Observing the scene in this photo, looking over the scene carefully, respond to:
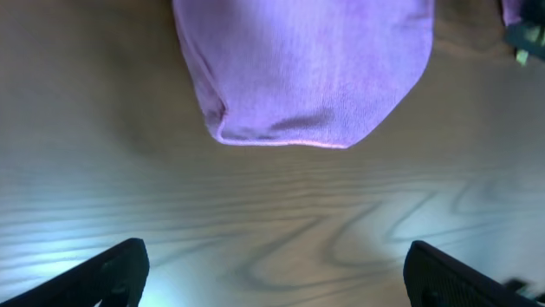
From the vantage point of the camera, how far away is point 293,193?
0.923 ft

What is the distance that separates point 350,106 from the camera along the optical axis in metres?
0.302

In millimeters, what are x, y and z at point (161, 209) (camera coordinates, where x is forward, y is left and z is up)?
(224, 88, -45)

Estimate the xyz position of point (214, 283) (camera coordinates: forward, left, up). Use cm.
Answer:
(25.0, 5.2, -11.6)

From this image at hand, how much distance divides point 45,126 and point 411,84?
362mm

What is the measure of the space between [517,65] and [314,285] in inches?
19.72

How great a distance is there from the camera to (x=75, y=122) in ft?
0.631

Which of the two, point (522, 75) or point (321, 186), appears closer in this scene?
point (321, 186)

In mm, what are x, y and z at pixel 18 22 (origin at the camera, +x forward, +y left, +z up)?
(174, 157, 81)

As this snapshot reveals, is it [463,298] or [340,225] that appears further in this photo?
[340,225]

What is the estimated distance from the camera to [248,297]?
268mm

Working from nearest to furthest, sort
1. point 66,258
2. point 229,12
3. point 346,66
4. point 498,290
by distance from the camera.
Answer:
point 498,290 → point 66,258 → point 229,12 → point 346,66

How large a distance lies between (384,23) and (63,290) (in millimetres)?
356

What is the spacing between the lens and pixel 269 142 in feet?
0.850

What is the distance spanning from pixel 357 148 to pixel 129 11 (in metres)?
0.249

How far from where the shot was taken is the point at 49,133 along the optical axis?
18.6 centimetres

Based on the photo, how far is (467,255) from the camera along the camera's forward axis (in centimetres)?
45.2

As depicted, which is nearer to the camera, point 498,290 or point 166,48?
point 498,290

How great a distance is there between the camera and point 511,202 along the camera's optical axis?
0.508 meters

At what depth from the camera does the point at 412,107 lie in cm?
35.5

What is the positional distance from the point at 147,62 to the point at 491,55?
1.618 feet

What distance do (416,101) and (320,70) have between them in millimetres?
157

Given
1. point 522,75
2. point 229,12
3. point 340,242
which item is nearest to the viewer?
point 229,12
